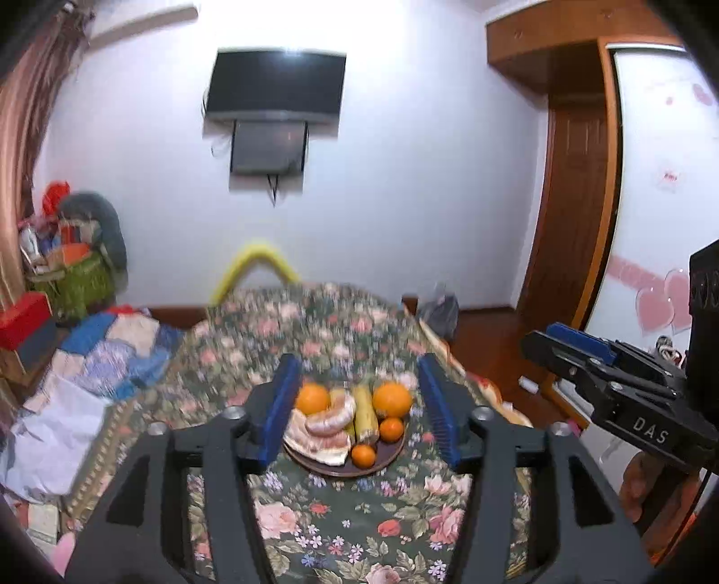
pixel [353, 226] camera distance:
162.5 centimeters.
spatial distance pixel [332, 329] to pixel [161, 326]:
69.4 centimeters.
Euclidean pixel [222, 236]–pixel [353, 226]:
77.1 centimeters.
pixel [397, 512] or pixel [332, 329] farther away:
Pixel [332, 329].
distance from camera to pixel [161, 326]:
83.9 centimeters.
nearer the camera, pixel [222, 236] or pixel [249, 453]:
Pixel [249, 453].
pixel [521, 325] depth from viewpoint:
209.7 centimeters.
